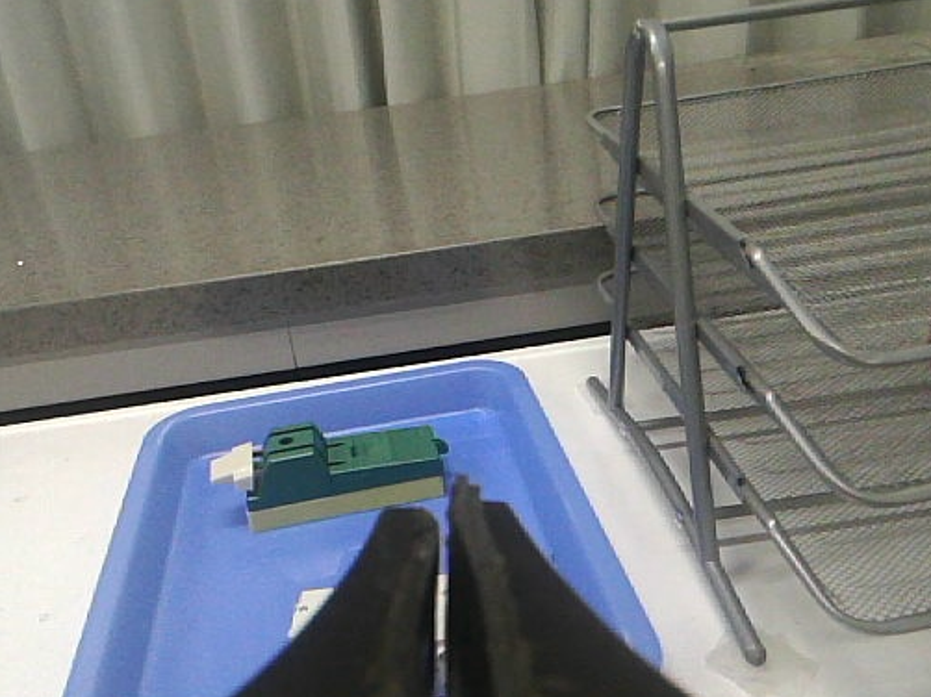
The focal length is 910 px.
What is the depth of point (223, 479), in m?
0.54
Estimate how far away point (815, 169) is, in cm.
57.1
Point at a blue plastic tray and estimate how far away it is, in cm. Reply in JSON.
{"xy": [178, 636], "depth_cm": 47.4}
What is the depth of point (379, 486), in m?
0.55
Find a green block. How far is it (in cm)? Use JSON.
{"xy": [345, 473], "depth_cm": 54.2}
